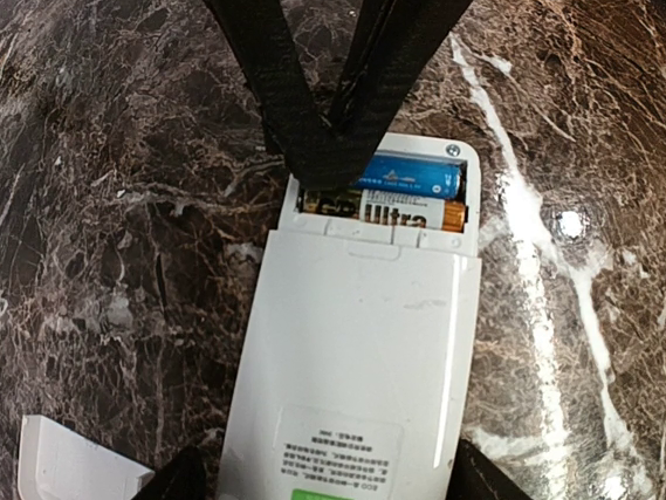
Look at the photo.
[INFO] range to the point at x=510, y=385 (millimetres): 99
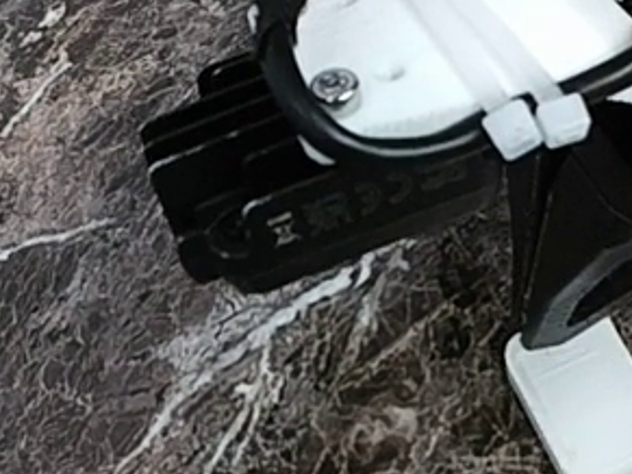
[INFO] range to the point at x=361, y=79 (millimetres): 101
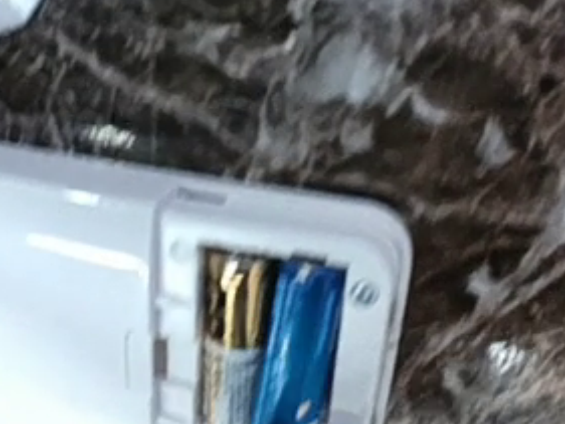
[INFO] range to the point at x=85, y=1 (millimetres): 104
